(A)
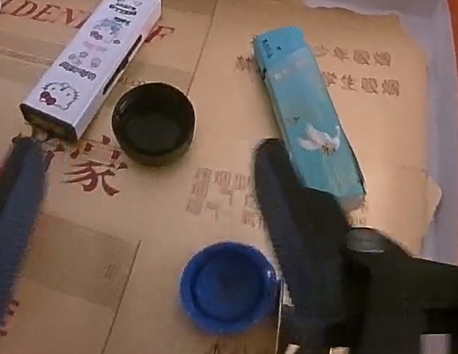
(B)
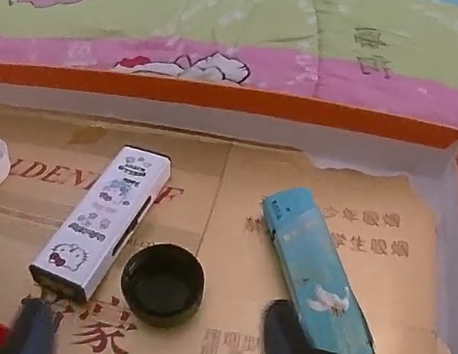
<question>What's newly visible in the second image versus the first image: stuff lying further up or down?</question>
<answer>up</answer>
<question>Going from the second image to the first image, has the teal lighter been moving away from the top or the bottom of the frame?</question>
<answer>the bottom</answer>
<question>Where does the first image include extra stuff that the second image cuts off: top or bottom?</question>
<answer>bottom</answer>
